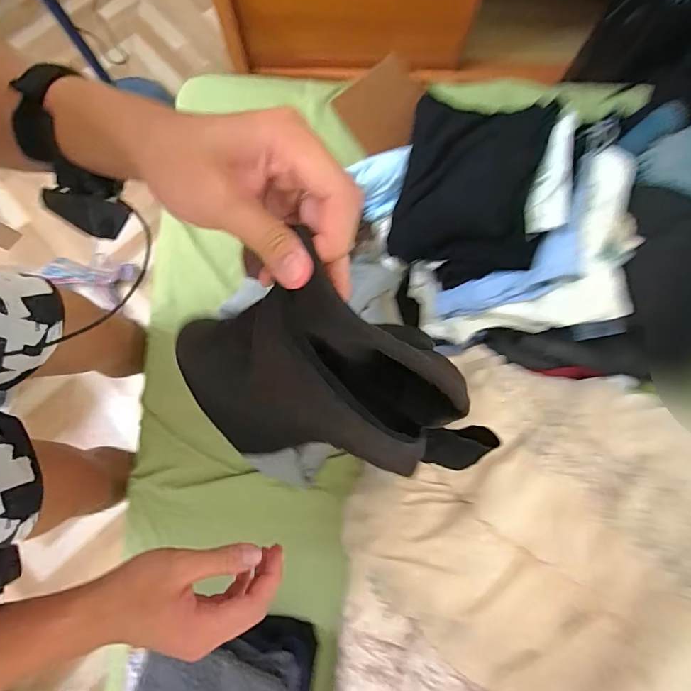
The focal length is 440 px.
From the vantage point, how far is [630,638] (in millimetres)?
580

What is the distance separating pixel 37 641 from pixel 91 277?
1.266 meters

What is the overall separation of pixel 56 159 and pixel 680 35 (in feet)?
4.111

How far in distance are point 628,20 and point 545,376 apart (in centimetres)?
88.8

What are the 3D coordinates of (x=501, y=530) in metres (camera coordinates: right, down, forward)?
(0.215, 0.254, 0.627)

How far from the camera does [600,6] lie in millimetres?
1166

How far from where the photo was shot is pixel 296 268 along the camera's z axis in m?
0.222

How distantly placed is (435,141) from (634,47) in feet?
2.011

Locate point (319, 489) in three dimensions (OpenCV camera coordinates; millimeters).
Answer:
(-50, 269, 843)

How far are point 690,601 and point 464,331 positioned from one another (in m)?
0.450

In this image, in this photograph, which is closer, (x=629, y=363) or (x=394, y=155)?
(x=629, y=363)

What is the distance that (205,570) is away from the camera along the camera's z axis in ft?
1.181

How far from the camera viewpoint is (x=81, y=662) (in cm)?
125.3

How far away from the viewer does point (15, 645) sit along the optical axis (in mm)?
323

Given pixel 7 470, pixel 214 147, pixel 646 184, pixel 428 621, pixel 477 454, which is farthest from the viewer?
pixel 646 184

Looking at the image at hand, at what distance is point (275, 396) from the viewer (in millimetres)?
581

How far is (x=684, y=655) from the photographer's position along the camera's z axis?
0.544 meters

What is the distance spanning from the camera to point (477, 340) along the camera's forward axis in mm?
776

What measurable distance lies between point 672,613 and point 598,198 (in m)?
0.576

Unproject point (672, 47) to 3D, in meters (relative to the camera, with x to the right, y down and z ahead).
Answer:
(0.727, -0.666, 0.959)

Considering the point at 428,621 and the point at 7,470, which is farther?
the point at 428,621

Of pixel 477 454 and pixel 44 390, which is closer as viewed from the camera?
pixel 477 454

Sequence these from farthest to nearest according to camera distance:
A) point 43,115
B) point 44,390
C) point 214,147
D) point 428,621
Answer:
point 44,390
point 428,621
point 43,115
point 214,147
